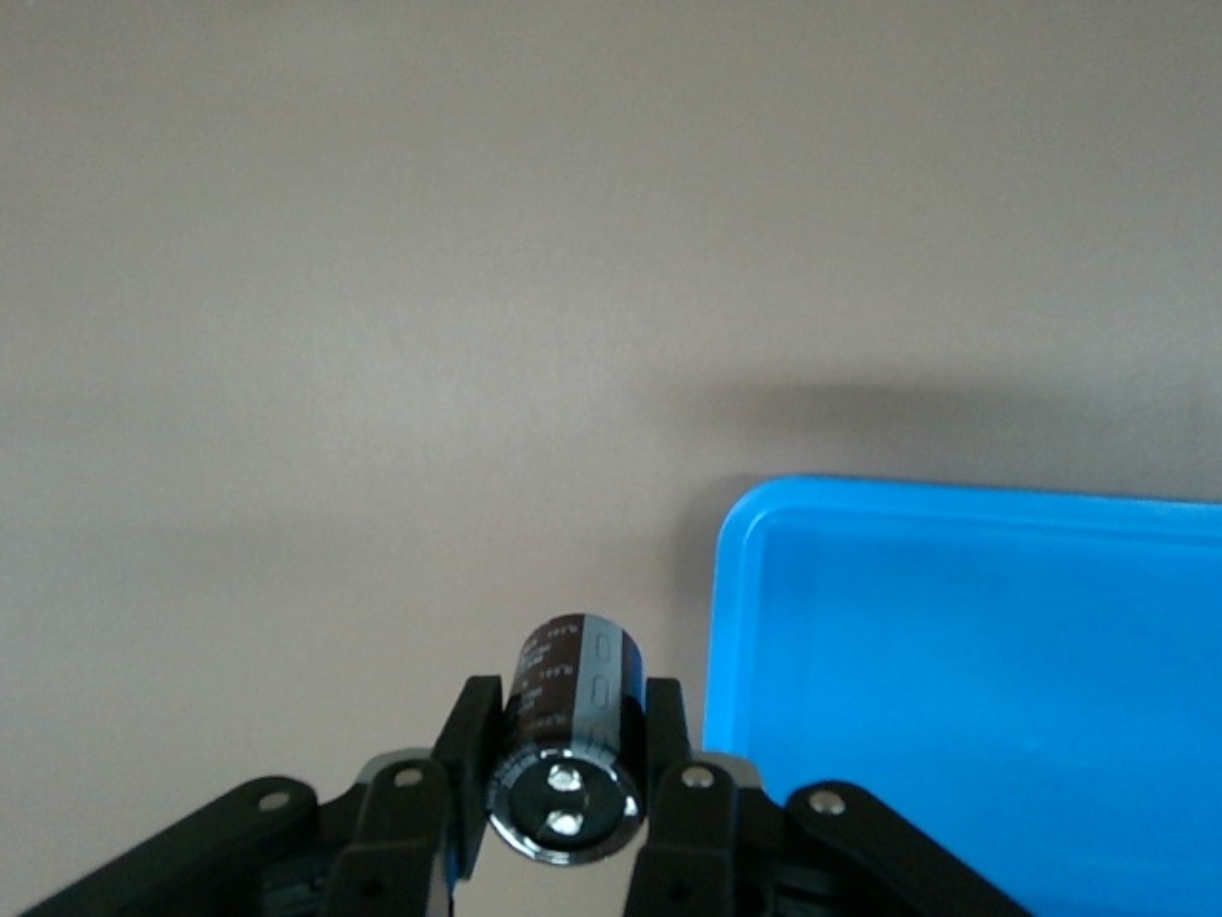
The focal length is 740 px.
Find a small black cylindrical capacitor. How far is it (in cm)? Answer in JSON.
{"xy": [566, 803], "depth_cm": 13.1}
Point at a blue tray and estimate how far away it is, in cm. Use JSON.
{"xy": [990, 658], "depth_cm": 37.5}
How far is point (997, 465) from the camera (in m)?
0.365
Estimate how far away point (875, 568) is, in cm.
37.7
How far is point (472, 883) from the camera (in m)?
0.425
